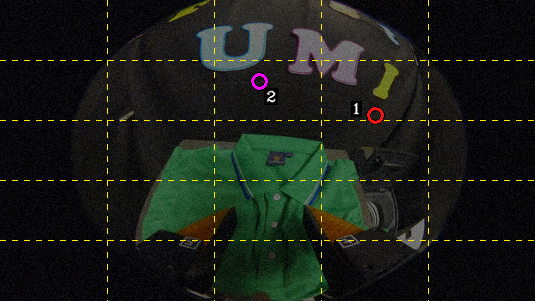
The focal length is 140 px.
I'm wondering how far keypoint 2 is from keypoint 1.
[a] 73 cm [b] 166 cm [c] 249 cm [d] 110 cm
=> [a] 73 cm
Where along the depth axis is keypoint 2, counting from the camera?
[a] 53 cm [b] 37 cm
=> [a] 53 cm
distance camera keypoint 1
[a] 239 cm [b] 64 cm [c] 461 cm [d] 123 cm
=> [b] 64 cm
